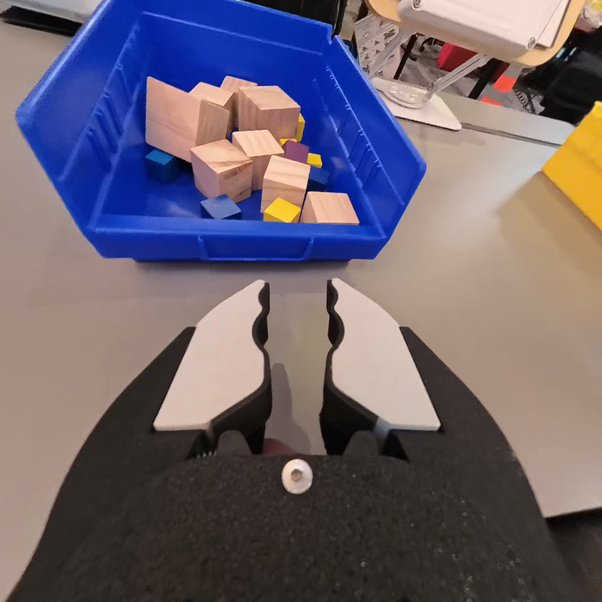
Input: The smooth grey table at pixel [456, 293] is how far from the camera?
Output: About 25.5 centimeters.
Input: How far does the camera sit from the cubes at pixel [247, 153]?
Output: About 23.4 centimeters.
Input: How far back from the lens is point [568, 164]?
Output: About 42.4 centimeters.
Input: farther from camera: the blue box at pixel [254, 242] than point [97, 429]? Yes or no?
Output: Yes.
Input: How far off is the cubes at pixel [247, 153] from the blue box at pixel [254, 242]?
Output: About 11.3 centimeters.
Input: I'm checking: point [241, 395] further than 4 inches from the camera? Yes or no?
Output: No.
